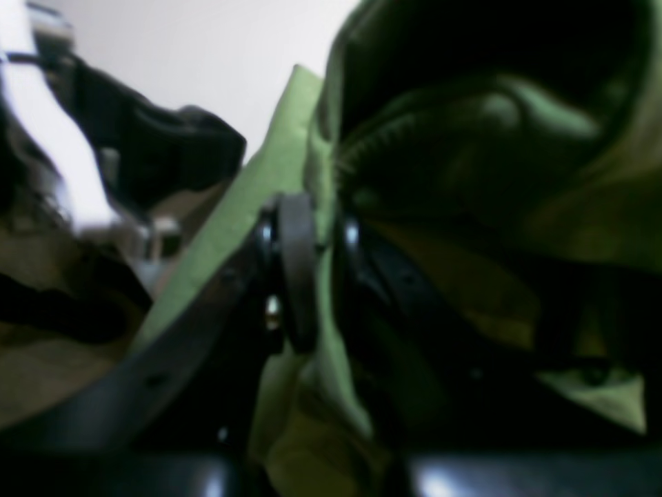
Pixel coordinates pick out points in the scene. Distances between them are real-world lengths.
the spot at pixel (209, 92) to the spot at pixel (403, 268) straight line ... 19.3 cm
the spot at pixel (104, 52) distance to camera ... 24.0 cm
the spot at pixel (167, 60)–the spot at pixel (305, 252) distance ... 20.8 cm
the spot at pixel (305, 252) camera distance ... 9.2 cm
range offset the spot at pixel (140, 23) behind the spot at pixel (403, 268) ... 15.8 cm
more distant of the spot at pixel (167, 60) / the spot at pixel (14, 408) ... the spot at pixel (14, 408)
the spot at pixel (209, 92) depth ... 22.5 cm
